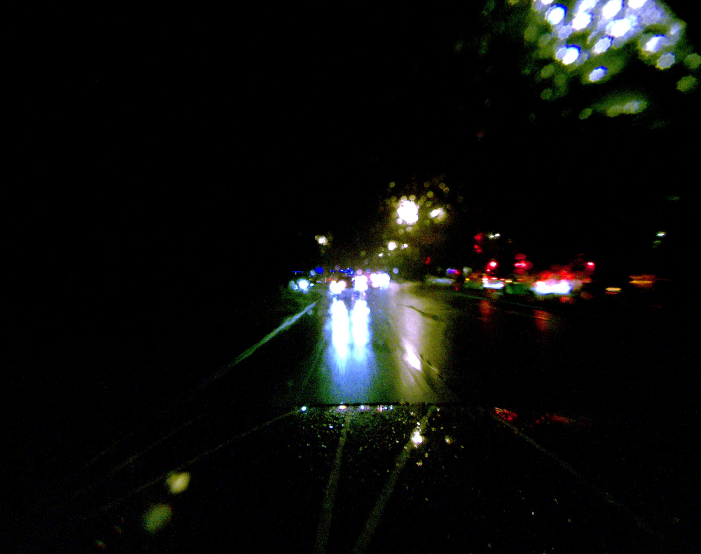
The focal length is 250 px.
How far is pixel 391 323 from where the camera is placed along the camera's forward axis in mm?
8504

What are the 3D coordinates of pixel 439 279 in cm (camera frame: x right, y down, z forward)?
(1531, -8, 4321)

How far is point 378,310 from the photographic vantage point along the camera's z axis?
11.8 meters

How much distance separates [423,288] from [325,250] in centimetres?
2098

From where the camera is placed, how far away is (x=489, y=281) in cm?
2026

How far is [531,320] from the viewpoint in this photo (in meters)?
8.44

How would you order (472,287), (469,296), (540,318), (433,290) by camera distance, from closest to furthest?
(540,318) < (469,296) < (472,287) < (433,290)

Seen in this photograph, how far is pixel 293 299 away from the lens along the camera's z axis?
47.9 ft

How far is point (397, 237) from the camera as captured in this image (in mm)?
30082

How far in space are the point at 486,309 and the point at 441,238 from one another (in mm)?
19720

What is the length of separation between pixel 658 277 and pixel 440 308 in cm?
760

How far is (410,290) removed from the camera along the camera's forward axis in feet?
82.6

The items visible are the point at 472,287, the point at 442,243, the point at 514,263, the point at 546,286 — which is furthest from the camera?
the point at 514,263

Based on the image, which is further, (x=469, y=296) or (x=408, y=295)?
(x=408, y=295)

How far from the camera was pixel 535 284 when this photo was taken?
14.2m

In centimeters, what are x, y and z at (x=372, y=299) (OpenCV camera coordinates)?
(141, 137, 1732)

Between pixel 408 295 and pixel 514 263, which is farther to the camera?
pixel 514 263

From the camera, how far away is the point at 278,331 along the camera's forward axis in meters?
7.29

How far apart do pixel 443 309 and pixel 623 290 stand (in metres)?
6.97

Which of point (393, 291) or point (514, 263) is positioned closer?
point (393, 291)

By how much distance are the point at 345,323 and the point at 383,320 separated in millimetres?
1468

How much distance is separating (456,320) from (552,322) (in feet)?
9.47

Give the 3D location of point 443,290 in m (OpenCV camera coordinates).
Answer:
(8.02, 0.99, 21.59)
